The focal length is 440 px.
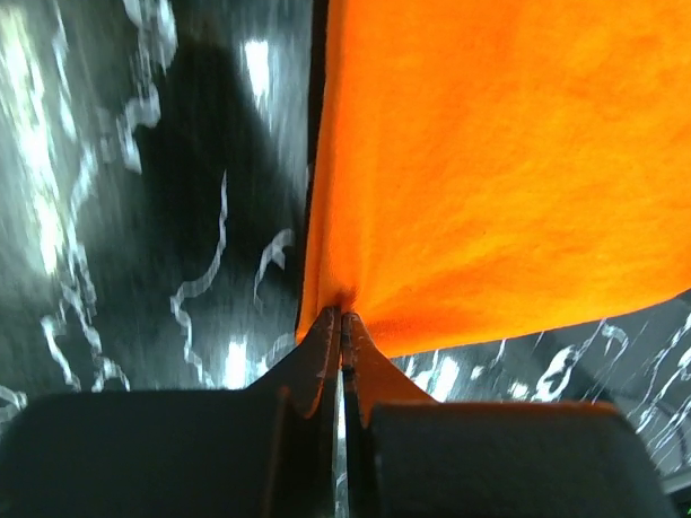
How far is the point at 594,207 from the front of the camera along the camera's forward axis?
0.170m

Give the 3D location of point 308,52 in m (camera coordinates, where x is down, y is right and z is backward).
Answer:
(-0.051, -0.009, -0.108)

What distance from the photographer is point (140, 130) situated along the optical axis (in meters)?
0.103

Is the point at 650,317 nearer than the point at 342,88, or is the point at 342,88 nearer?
the point at 342,88

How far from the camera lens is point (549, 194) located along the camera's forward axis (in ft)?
0.528

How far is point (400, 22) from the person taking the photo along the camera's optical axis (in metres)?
0.115

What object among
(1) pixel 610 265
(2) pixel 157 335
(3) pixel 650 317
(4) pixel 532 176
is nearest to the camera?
(2) pixel 157 335

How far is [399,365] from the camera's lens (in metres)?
0.182

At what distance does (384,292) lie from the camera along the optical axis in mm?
156

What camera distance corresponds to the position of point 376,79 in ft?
0.399

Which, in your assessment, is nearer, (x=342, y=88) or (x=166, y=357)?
(x=342, y=88)

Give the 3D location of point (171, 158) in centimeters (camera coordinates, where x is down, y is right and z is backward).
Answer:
(-2.5, -4.3, -10.9)

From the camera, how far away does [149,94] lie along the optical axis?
0.100 metres

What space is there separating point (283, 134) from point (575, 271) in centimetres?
13.7

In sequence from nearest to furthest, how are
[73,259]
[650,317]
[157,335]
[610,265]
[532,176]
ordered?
[73,259]
[157,335]
[532,176]
[610,265]
[650,317]

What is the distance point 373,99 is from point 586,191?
3.72 inches

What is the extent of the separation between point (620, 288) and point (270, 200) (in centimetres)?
16.7

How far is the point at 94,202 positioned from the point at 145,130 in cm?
2.2

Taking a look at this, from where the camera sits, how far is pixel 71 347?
0.412ft

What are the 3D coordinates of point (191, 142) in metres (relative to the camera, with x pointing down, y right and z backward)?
(-0.029, -0.038, -0.109)

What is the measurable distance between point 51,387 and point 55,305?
0.100ft

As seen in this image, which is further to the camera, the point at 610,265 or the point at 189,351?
the point at 610,265

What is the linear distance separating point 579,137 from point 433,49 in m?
0.066
